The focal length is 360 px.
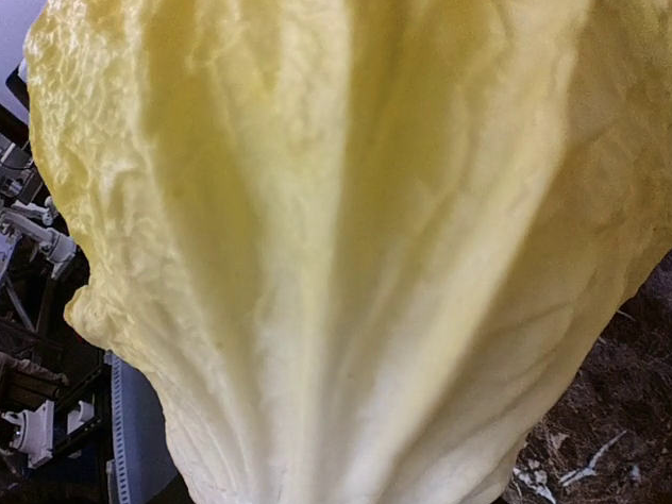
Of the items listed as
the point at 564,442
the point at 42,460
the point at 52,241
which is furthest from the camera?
the point at 52,241

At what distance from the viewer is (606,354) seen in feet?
0.81

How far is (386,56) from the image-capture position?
1.69 inches

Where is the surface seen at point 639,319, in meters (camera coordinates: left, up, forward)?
(-0.271, -0.059, 0.243)

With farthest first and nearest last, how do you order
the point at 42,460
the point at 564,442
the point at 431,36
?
the point at 42,460 → the point at 564,442 → the point at 431,36

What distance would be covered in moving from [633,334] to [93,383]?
33.72 inches

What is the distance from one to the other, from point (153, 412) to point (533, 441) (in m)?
0.53

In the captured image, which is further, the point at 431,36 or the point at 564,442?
the point at 564,442

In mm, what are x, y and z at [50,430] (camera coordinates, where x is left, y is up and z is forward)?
(657, -412, 589)

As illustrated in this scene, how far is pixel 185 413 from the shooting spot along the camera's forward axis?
60 mm

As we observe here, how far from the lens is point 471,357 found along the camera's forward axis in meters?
0.05

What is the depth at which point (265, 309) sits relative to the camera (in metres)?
0.05

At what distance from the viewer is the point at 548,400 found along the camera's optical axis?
2.43 inches

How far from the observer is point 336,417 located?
5.4 centimetres

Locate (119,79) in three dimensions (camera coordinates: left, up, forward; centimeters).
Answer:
(3.2, 2.6, 4.3)

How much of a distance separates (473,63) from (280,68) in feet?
0.09

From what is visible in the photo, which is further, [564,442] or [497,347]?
[564,442]

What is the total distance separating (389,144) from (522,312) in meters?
0.03

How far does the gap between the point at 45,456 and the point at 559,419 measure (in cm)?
96.0

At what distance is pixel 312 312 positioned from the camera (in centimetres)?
5.1

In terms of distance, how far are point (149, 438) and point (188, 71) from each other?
23.52 inches

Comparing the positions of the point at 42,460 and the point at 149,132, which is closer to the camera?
the point at 149,132

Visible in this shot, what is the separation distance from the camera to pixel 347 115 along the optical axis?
0.04 metres
